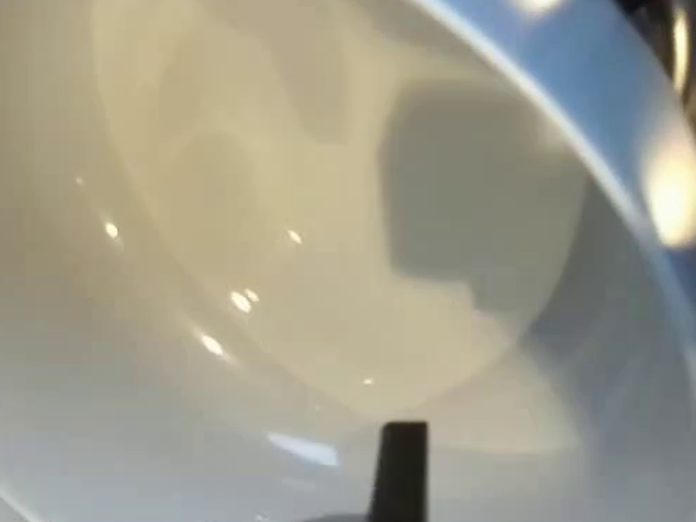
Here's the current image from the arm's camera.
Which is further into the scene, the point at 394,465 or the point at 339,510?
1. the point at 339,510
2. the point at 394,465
1.
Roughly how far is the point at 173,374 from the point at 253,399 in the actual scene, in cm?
2.1 centimetres
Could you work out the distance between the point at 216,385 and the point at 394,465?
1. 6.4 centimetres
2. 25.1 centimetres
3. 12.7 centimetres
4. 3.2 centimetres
3.
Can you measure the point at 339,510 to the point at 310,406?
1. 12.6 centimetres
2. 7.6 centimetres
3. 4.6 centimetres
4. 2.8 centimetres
4.
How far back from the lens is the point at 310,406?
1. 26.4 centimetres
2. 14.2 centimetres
1.
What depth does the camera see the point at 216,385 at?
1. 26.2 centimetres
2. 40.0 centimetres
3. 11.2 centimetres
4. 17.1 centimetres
1.
